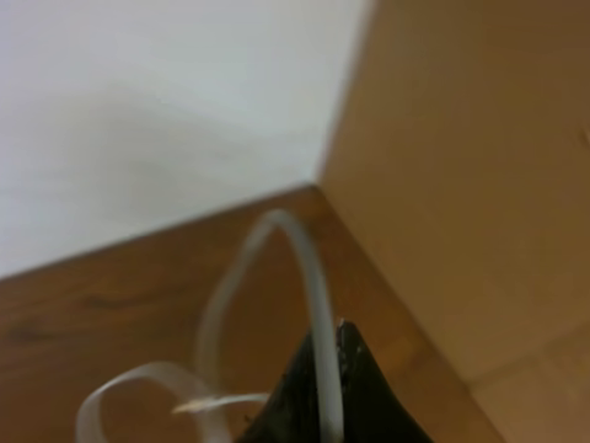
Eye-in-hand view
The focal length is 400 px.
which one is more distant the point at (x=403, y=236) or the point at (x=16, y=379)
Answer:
The point at (x=403, y=236).
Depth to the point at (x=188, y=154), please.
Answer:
About 0.518 m.
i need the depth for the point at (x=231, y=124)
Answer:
About 0.516 m.
